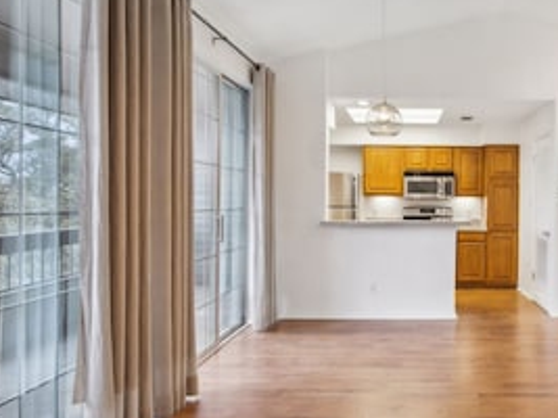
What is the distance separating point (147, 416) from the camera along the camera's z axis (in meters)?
3.25

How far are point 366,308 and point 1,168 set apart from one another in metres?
4.20

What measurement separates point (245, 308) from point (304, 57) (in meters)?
2.58

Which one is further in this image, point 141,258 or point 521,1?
point 521,1

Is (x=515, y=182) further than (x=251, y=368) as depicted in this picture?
Yes

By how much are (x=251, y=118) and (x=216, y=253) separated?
1.51m

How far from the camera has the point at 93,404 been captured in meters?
2.91

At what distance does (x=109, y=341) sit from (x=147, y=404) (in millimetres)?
536

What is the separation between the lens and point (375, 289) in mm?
6174

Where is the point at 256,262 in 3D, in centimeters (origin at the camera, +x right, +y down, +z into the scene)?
(-17, 51, 579)

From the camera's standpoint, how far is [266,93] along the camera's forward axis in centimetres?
583

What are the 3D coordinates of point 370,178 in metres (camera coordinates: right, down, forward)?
(1.33, -0.43, 8.35)

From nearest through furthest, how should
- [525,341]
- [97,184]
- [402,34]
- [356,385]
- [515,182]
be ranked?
[97,184]
[356,385]
[525,341]
[402,34]
[515,182]

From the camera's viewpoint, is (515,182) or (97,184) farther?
(515,182)

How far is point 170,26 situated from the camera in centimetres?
350

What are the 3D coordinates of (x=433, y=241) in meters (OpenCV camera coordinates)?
(1.64, 0.34, 6.07)

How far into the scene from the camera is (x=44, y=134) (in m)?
2.97

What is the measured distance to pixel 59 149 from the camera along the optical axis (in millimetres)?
3058

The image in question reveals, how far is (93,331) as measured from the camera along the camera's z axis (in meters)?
2.88

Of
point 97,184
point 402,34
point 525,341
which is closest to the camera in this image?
point 97,184

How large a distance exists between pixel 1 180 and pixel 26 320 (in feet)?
2.02

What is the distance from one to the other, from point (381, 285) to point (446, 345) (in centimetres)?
140

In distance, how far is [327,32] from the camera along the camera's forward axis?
546cm
